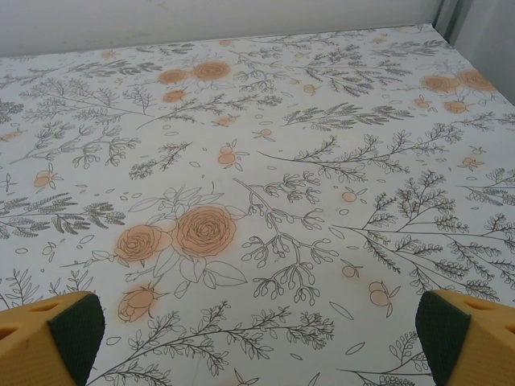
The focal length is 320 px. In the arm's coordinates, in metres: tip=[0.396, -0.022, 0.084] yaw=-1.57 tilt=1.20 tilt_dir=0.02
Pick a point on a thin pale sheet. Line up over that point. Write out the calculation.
Thin pale sheet: pixel (260, 199)
Where the gripper would land: (269, 370)
Gap right in the picture ≈ -0.003 m
Gap up in the picture ≈ 0.104 m
Picture right, in the arm's axes = (cos(yaw), sin(yaw)) = (cos(-1.57), sin(-1.57)) = (0.001, -1.000)
Picture up, in the arm's axes = (-sin(yaw), cos(yaw)) = (1.000, 0.001)
Move = gap right × picture right + gap up × picture up = -0.003 × (0.001, -1.000) + 0.104 × (1.000, 0.001) = (0.104, 0.003) m
Goal = tip + move = (0.396, -0.022) + (0.104, 0.003) = (0.500, -0.019) m
Length of the move = √(0.104² + 0.003²) = 0.104 m
Already lined up (within 0.02 m)? 0.104 ≥ 0.02, so no
